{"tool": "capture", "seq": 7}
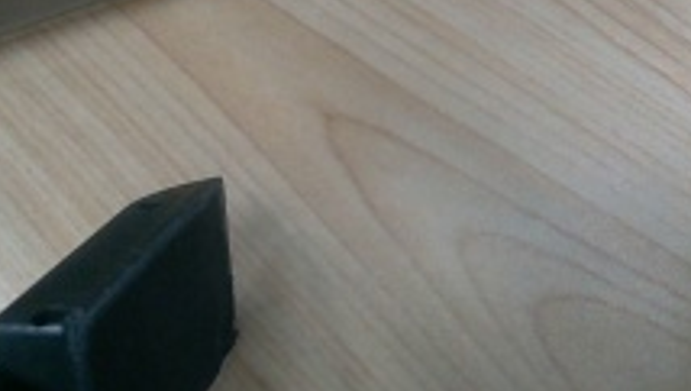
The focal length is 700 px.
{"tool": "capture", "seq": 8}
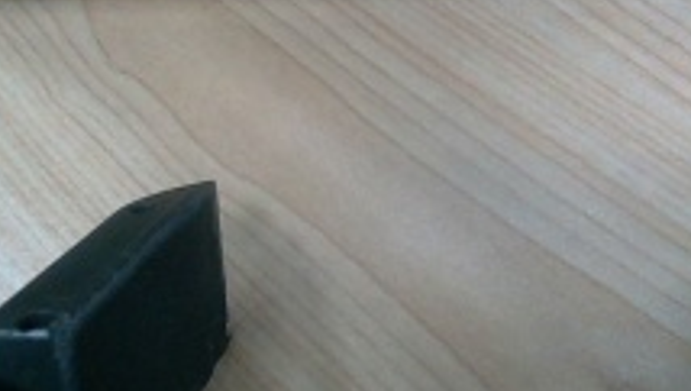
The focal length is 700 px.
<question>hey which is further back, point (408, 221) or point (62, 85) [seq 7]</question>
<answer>point (62, 85)</answer>
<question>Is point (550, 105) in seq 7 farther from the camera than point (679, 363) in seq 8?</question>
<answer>yes</answer>
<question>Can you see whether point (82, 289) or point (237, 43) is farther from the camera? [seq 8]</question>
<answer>point (237, 43)</answer>
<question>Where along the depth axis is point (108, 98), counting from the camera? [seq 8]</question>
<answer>about 12.6 cm</answer>
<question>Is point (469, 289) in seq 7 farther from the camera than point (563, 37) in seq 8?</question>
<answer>no</answer>
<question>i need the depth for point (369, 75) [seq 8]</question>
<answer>about 12.3 cm</answer>
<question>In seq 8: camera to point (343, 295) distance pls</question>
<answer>about 10.5 cm</answer>
